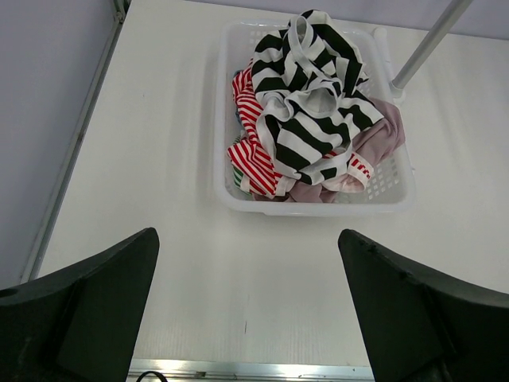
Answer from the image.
Question: Euclidean distance, fingertips → the basket located at column 334, row 205?
1: 168 millimeters
2: 255 millimeters
3: 387 millimeters
Answer: 2

